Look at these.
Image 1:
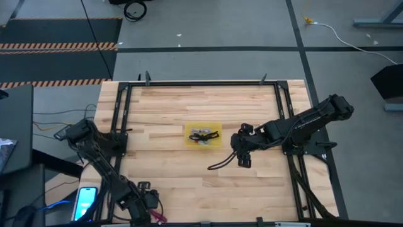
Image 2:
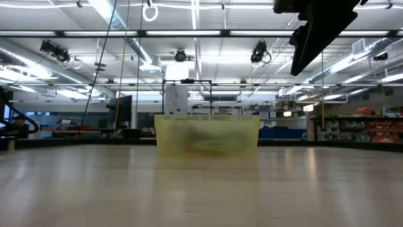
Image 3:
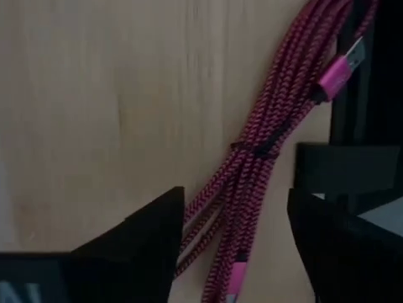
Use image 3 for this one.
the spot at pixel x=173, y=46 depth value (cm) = 13
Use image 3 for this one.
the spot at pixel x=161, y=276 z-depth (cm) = 8
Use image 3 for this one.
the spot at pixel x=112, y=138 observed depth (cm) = 13
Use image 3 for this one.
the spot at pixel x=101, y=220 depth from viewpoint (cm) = 13
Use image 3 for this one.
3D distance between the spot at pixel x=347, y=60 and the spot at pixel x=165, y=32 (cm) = 8
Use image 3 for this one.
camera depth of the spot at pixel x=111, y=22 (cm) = 12
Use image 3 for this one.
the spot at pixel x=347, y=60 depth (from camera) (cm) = 12
